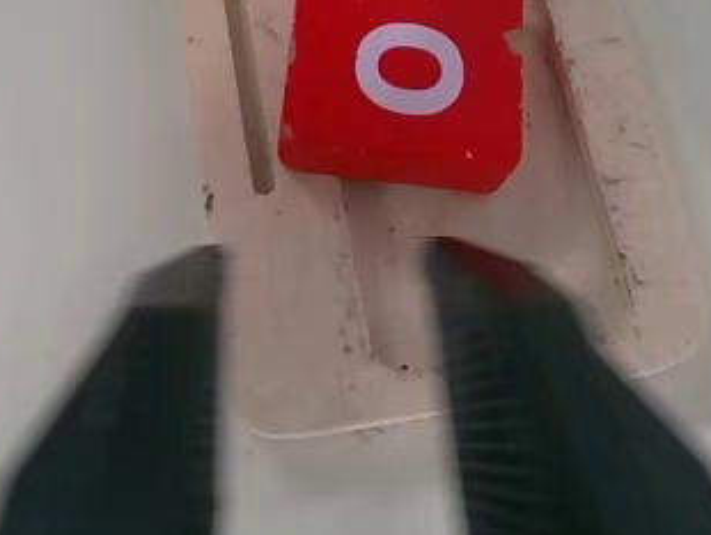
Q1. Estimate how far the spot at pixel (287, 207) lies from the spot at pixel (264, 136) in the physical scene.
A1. roughly 11mm

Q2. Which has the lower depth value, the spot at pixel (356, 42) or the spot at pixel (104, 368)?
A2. the spot at pixel (104, 368)

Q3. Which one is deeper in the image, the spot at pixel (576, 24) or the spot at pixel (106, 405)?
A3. the spot at pixel (576, 24)

